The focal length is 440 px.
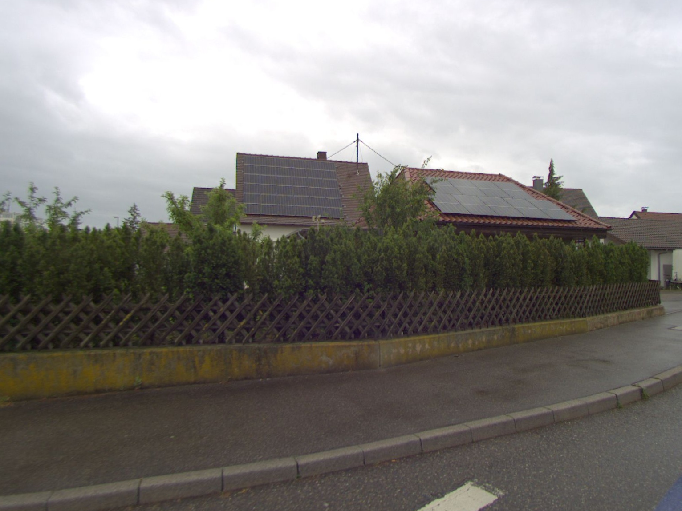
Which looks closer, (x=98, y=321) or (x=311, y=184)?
(x=98, y=321)

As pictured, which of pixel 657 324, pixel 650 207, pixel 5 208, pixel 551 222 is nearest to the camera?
pixel 657 324

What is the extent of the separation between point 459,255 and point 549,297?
2.06 meters

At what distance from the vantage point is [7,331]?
14.7 feet

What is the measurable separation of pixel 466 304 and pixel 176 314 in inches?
169

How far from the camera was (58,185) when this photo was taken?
905 cm

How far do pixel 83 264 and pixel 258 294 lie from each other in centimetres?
194

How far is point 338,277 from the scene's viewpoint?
5605 mm

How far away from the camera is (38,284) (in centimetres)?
464

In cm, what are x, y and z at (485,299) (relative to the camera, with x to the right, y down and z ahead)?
(224, 66, 683)

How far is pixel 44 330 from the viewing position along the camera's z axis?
461 cm

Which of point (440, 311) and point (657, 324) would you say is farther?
point (657, 324)

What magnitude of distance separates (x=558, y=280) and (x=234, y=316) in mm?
6339

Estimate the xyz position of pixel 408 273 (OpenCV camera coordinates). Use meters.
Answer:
(1.01, 0.26, 6.53)

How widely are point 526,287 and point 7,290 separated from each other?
7.44 metres

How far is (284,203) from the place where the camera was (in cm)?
2787

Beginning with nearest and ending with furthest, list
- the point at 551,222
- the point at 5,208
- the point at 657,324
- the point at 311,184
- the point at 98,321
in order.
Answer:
the point at 98,321 < the point at 657,324 < the point at 5,208 < the point at 551,222 < the point at 311,184

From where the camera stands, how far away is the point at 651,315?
1064 centimetres

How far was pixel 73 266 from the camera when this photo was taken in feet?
14.9

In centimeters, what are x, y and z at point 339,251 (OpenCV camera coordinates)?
(-2, -4, 572)

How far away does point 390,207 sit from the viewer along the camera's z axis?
10.1 meters

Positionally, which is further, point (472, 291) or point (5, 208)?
point (5, 208)

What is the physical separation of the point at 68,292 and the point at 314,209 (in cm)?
2359
